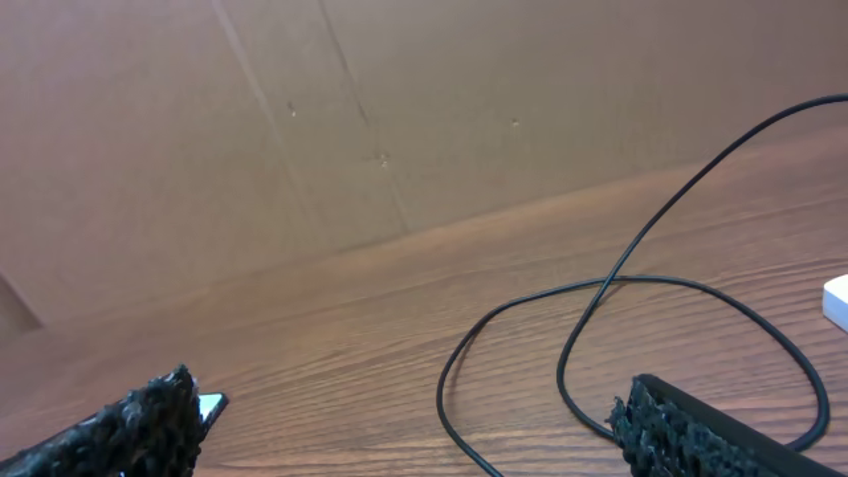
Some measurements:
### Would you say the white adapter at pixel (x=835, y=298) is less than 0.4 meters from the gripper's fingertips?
yes

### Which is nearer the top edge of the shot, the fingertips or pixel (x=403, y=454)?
the fingertips

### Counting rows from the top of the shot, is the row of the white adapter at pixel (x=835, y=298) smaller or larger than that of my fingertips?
smaller

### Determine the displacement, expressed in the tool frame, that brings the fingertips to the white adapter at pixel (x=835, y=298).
0.270 meters to the right, 0.081 meters down, 0.166 meters forward

